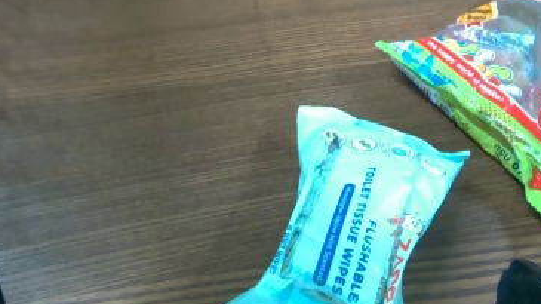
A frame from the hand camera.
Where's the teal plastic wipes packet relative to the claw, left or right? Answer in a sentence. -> I'd say right.
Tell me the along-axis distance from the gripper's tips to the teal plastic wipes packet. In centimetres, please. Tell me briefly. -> About 5.5 centimetres along the axis.
